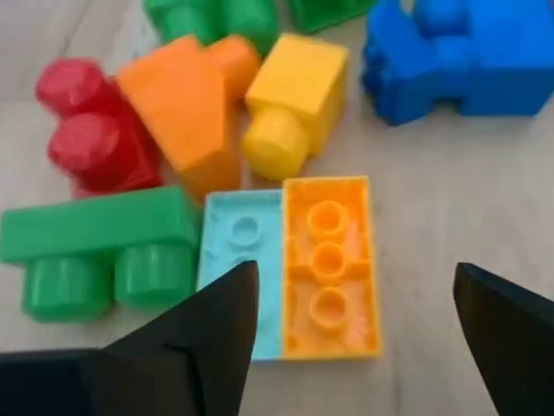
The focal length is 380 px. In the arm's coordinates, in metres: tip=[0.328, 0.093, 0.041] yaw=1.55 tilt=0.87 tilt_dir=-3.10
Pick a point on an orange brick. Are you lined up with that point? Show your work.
Orange brick: pixel (328, 264)
Spot straight below the gripper: (361, 299)
Gap right in the image ≈ -0.011 m
Gap up in the image ≈ 0.012 m
Image right, in the arm's axes = (cos(yaw), sin(yaw)) = (cos(1.55), sin(1.55)) = (0.021, 1.000)
Image up, in the arm's axes = (-sin(yaw), cos(yaw)) = (-1.000, 0.021)
Move = gap right * image right + gap up * image up = -0.011 * (0.021, 1.000) + 0.012 * (-1.000, 0.021) = (-0.012, -0.011) m
Target = tip + move = (0.328, 0.093) + (-0.012, -0.011) = (0.316, 0.082) m
Length of the move = sqrt((-0.012)^2 + (-0.011)^2) = 0.016 m
Lined up (within 0.02 m)? 0.016 < 0.02, so yes
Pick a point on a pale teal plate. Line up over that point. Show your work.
Pale teal plate: pixel (244, 231)
Spot straight below the gripper: (361, 299)
Gap right in the image ≈ -0.045 m
Gap up in the image ≈ 0.028 m
Image right, in the arm's axes = (cos(yaw), sin(yaw)) = (cos(1.55), sin(1.55)) = (0.021, 1.000)
Image up, in the arm's axes = (-sin(yaw), cos(yaw)) = (-1.000, 0.021)
Move = gap right * image right + gap up * image up = -0.045 * (0.021, 1.000) + 0.028 * (-1.000, 0.021) = (-0.029, -0.044) m
Target = tip + move = (0.328, 0.093) + (-0.029, -0.044) = (0.299, 0.049) m
Length of the move = sqrt((-0.029)^2 + (-0.044)^2) = 0.053 m
Lined up before moving (within 0.02 m)? 0.053 >= 0.02, so no
